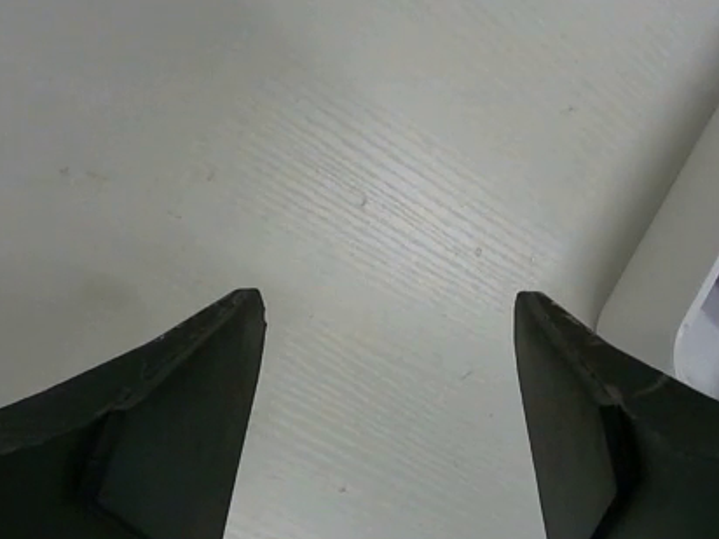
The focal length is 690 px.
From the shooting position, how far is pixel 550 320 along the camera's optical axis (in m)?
0.119

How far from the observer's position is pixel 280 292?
222mm

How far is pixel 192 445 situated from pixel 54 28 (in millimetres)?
141

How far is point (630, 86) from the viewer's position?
264 millimetres

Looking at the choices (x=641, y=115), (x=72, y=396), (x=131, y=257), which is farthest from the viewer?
(x=641, y=115)

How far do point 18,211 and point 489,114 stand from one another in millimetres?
154

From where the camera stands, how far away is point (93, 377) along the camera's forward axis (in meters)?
0.098

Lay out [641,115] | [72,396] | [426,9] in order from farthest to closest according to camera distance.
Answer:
[641,115]
[426,9]
[72,396]

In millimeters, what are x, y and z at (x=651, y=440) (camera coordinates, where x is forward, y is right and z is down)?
(66, 29, 17)

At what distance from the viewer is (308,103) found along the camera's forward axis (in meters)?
0.220

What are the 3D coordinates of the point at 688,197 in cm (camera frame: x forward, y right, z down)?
(26.0, 13.1, -2.8)

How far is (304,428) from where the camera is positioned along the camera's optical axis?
22.9cm

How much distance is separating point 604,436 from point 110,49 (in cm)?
17.8

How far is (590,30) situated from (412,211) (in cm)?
10.5

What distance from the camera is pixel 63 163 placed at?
7.79 inches

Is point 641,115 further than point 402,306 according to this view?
Yes

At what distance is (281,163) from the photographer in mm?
219

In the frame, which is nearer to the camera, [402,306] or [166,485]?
[166,485]

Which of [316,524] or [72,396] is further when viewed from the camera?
[316,524]

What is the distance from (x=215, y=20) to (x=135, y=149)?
0.152 feet

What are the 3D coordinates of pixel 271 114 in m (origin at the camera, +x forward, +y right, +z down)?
(0.216, -0.028, -0.049)

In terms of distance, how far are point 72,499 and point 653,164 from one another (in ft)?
0.847

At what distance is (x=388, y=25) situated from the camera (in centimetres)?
22.7
